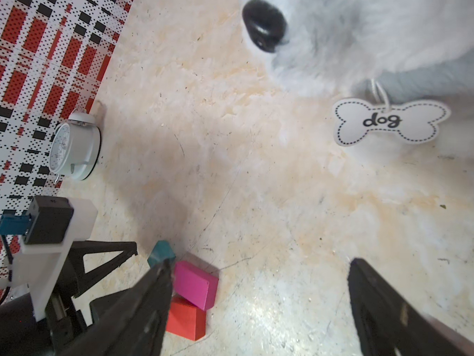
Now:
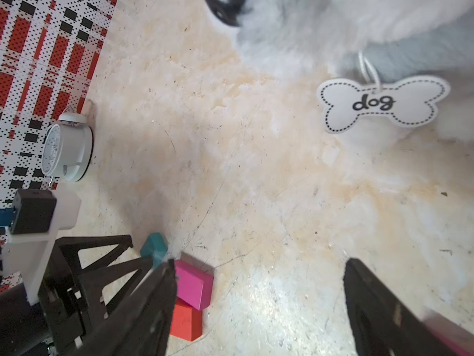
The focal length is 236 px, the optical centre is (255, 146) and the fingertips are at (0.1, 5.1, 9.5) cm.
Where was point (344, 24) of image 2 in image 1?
[365, 57]
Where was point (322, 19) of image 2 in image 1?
[347, 53]
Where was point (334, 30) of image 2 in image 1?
[356, 61]
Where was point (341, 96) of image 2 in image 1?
[354, 113]
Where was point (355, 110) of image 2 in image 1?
[365, 126]
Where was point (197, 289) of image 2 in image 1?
[202, 290]
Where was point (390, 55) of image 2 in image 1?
[400, 81]
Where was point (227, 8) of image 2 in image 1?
[267, 38]
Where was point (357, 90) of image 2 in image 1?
[368, 109]
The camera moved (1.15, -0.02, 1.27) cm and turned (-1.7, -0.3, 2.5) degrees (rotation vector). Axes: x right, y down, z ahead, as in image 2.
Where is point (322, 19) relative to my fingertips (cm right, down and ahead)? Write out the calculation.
Match in image 1: (347, 53)
Lens distortion: small
Without the rotation = (347, 53) rotated by (1.7, 0.3, -2.5) degrees = (345, 41)
Shift in x = 345 - 322 = 23 px
Pixels from centre = 345 - 255 = 90 px
Depth = (focal length * move right - pixels from centre * move ahead) / shift = (236 * 1.15 - 90 * 1.27) / 23 = (271.4 - 114.3) / 23 = 157.1 / 23 = 6.8 cm
Right of the camera: about 2.0 cm
Down from the camera: about -3.4 cm
From the fingertips = (right, down, depth) - fingertips = (2.0, -3.4, 6.8) - (0.1, 5.1, 9.5) = (1.9, -8.5, -2.7) cm
Would closing now pinch that exact spot? no
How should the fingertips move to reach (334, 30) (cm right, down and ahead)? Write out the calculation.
Match in image 1: (356, 61)
Lens distortion: small, but non-square pixels can throw off triangulation
Depth by eye: about 7.9 cm
Right of the camera: about 2.6 cm
Down from the camera: about -3.6 cm
From the fingertips = (right, down, depth) - fingertips = (2.6, -3.6, 7.9) - (0.1, 5.1, 9.5) = (2.5, -8.7, -1.6) cm
Would closing now pinch that exact spot? no
